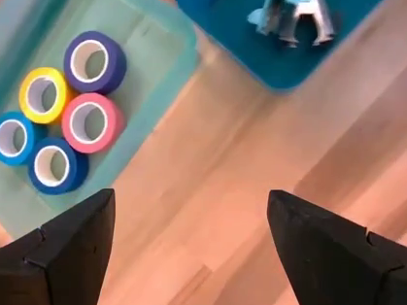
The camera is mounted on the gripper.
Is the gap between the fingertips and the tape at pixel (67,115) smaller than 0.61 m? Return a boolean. True
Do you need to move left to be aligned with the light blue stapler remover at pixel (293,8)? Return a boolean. False
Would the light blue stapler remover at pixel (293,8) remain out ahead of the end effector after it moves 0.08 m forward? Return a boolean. True
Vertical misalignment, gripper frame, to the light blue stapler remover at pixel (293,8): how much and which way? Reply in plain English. The light blue stapler remover at pixel (293,8) is 0.081 m up.
